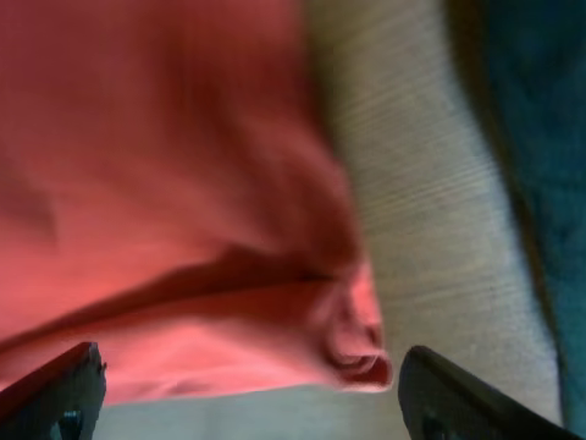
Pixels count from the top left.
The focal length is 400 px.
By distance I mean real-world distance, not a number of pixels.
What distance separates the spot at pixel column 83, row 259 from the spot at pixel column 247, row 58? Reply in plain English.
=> Close to 8.7 centimetres.
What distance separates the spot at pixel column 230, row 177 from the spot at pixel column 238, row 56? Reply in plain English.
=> Close to 3.0 centimetres.
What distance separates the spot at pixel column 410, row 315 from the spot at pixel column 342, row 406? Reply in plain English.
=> Close to 6.9 centimetres.
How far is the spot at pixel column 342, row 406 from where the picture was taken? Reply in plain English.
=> Estimated at 17.1 centimetres.
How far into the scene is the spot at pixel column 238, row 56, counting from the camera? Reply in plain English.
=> It's about 7.9 centimetres away.
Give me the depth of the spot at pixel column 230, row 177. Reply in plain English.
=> Approximately 9.9 centimetres.
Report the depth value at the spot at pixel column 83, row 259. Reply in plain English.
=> About 12.3 centimetres.
